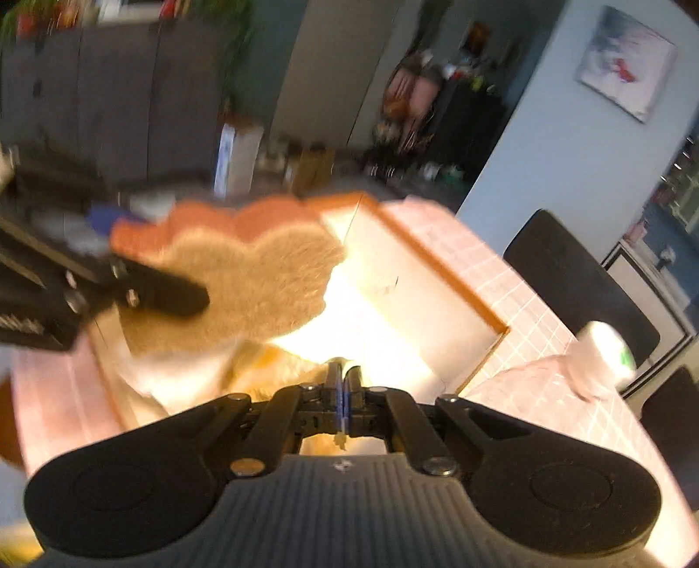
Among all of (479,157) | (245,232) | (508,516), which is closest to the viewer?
(508,516)

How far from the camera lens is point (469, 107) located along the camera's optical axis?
272.4cm

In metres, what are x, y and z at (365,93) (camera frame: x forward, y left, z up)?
(2.401, -0.184, 1.733)

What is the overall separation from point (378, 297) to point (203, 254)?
11.36 inches

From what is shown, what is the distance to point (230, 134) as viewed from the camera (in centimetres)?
153.6

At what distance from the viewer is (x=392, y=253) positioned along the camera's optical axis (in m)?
0.358

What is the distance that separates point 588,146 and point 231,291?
201.6 centimetres

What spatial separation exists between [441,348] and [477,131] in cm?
358.3

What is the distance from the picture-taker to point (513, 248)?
25.78 inches

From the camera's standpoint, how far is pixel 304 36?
1.687 meters

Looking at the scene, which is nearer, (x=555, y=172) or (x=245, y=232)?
(x=245, y=232)

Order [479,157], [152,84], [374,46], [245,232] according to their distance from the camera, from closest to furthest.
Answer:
[245,232]
[152,84]
[374,46]
[479,157]

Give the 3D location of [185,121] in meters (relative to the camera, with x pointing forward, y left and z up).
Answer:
(1.394, 0.839, 0.923)

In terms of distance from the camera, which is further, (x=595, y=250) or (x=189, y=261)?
(x=595, y=250)

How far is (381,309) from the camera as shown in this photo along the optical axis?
1.321ft

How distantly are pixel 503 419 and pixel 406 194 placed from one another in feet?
8.893

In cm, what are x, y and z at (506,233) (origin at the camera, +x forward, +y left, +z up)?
(191.7, -105.2, 41.0)

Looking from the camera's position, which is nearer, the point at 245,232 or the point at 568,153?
the point at 245,232

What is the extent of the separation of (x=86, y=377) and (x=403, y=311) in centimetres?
35.1

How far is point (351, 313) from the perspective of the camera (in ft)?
1.300

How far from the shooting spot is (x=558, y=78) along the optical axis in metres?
1.273

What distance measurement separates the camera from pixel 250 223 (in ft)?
0.487

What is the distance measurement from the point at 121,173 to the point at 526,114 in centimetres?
233.4
